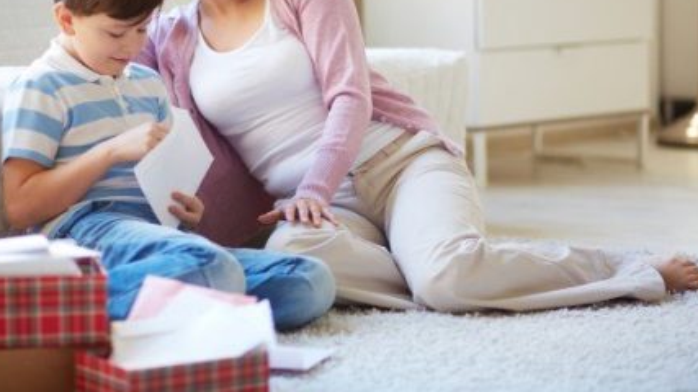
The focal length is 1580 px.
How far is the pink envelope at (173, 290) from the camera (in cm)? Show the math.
Endpoints: (127, 317), (256, 299)
Actual span ≈ 16.4 cm
Span in the image = √((256 - 127)² + (317 - 299)²) = 130 px
Distance = focal length · actual span / span in the image = 1580 · 16.4 / 130 = 199.3 cm
